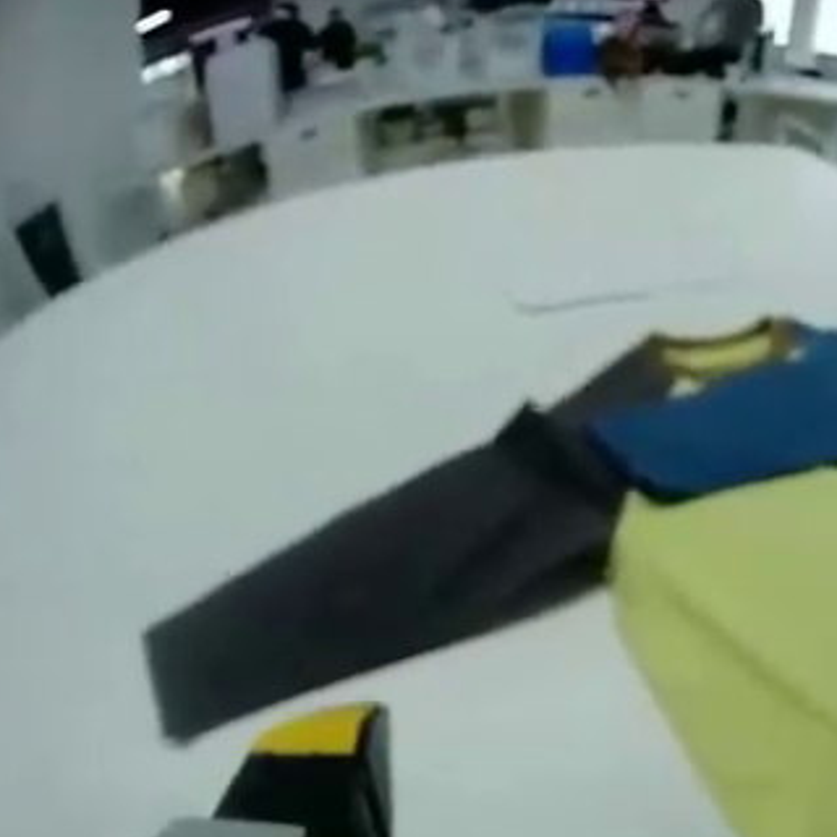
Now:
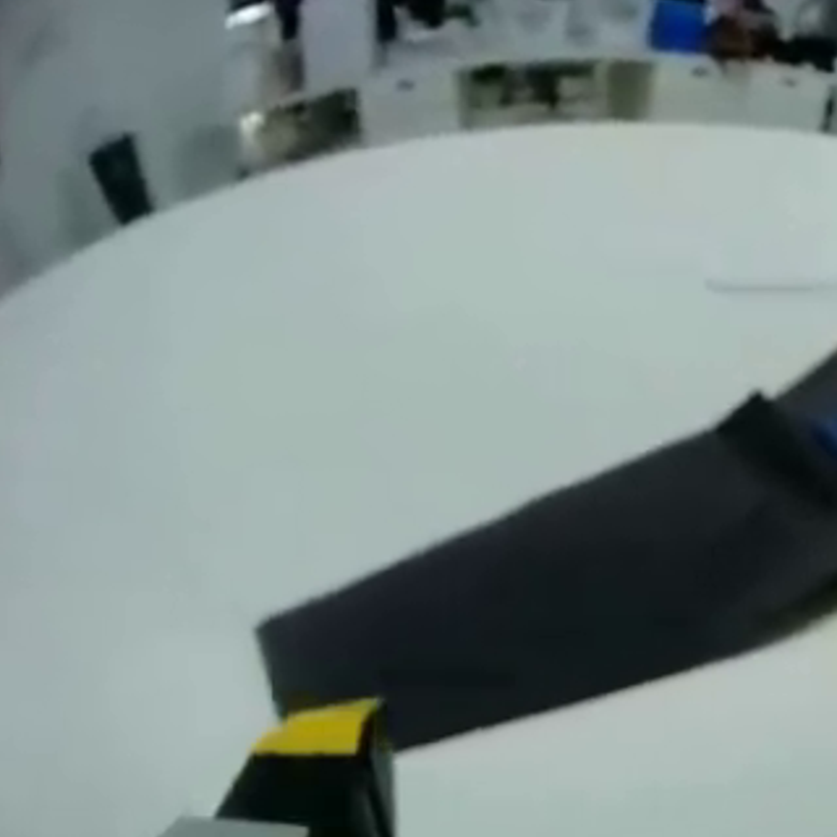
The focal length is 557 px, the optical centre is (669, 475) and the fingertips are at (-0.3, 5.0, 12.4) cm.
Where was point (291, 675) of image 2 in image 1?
[168, 679]
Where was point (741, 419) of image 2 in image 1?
[517, 429]
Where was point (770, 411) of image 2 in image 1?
[542, 419]
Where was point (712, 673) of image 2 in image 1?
[457, 655]
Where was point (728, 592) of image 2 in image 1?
[473, 587]
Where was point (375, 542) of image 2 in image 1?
[231, 557]
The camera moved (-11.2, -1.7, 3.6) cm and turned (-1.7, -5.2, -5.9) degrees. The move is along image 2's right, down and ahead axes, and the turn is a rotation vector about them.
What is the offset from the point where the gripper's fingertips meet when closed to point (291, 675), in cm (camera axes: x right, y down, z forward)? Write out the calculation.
Same point in image 1: (168, 679)
Lens distortion: too large to triangulate
Depth by eye ≈ 21.0 cm
Right of the camera ≈ -18.3 cm
Down from the camera ≈ 9.7 cm
From the fingertips = (right, down, depth) − fingertips = (-18.3, 9.7, 21.0) − (-0.3, 5.0, 12.4) = (-18.0, 4.7, 8.6) cm
Between the fingers? no
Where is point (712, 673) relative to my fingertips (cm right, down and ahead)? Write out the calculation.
Same point in image 1: (457, 655)
Lens distortion: too large to triangulate
Depth by eye ≈ 24.3 cm
Right of the camera ≈ 2.0 cm
Down from the camera ≈ 9.1 cm
From the fingertips = (right, down, depth) − fingertips = (2.0, 9.1, 24.3) − (-0.3, 5.0, 12.4) = (2.3, 4.1, 11.9) cm
Between the fingers? no
